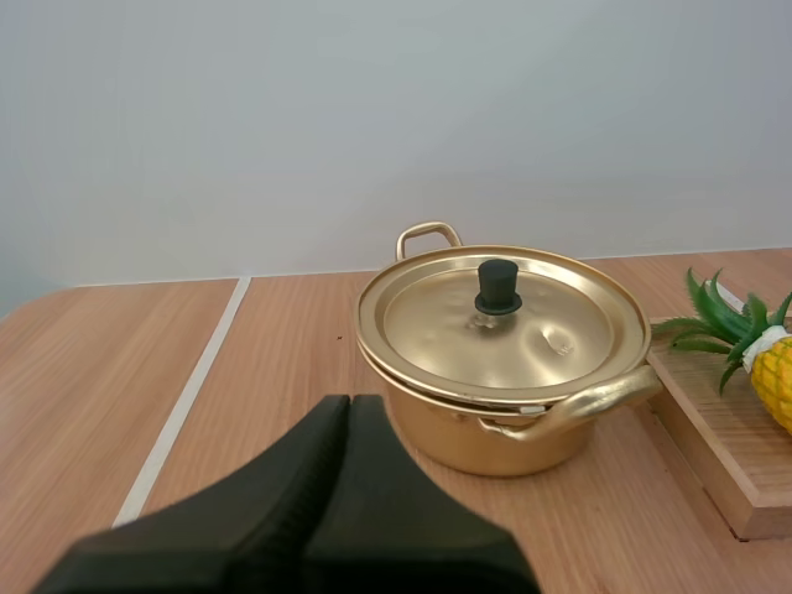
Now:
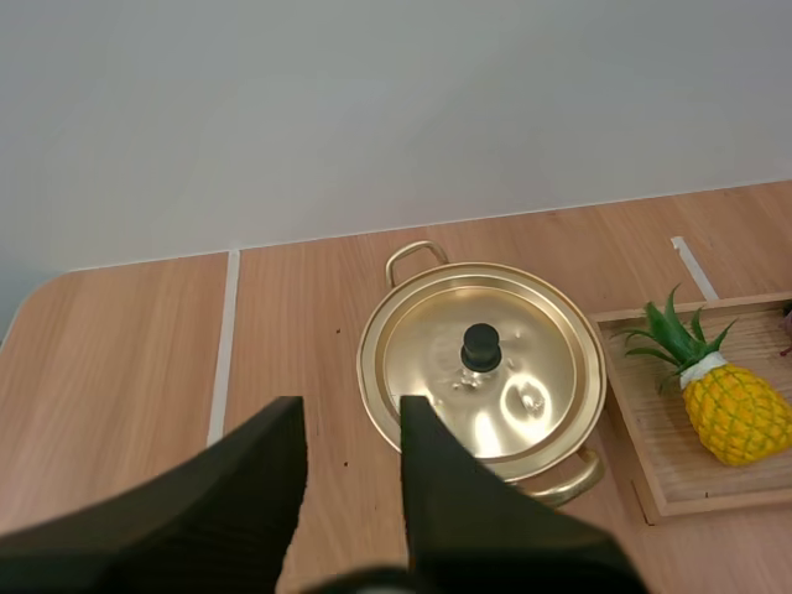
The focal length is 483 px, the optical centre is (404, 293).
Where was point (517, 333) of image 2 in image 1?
[541, 293]
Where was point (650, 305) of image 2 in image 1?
[690, 279]
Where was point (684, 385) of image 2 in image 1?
[750, 364]
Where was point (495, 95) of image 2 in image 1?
[512, 120]
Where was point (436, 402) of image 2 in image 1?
[443, 341]
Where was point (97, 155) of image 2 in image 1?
[139, 149]
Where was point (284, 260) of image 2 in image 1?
[293, 286]
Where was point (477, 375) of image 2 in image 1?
[492, 318]
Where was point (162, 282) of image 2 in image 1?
[165, 297]
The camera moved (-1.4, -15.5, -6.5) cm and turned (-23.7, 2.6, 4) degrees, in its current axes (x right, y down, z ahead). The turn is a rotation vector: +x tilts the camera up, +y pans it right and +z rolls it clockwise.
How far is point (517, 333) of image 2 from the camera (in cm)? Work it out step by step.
Match in image 1: (541, 293)
Lens distortion: small
Without the rotation = (541, 293) rotated by (23.7, -2.6, -4) degrees = (521, 72)
Disparity in y = 72 − 333 = -261 px
Pixels from centre = 72 − 293 = -221 px
Depth = (focal length × move down − pixels from centre × move ahead) / disparity = (483 × (-15.5) − (-221) × (-6.5)) / (-261) = (-7486.5 − 1436.5) / (-261) = -8923 / (-261) = 34.2 cm
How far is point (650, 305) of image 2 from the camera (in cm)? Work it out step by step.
Match in image 1: (690, 279)
Lens distortion: small
Without the rotation = (690, 279) rotated by (23.7, -2.6, -4) degrees = (682, 45)
Disparity in y = 45 − 305 = -260 px
Pixels from centre = 45 − 293 = -248 px
Depth = (focal length × move down − pixels from centre × move ahead) / disparity = (483 × (-15.5) − (-248) × (-6.5)) / (-260) = (-7486.5 − 1612) / (-260) = -9098.5 / (-260) = 35.0 cm
